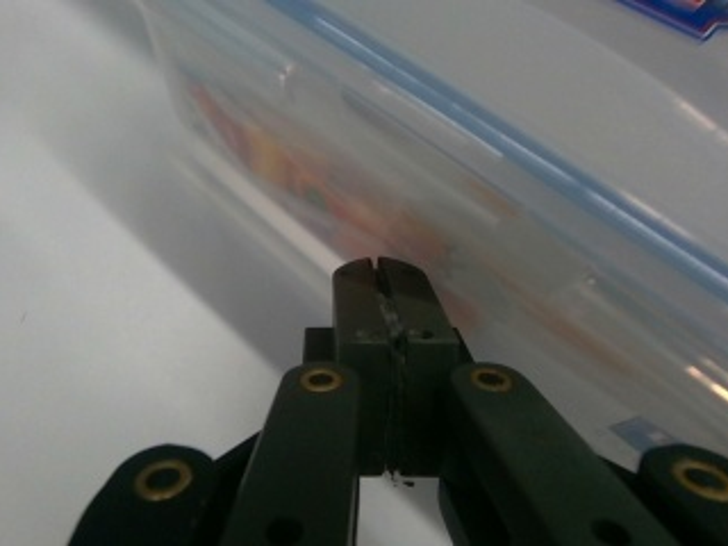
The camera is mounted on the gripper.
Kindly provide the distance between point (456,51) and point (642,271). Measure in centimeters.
12.1 cm
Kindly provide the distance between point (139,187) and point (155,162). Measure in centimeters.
1.1 cm
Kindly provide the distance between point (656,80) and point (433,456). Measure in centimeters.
21.6 cm
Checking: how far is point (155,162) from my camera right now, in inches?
6.4 in
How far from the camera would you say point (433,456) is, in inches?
3.1 in
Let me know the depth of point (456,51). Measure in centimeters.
21.9 cm
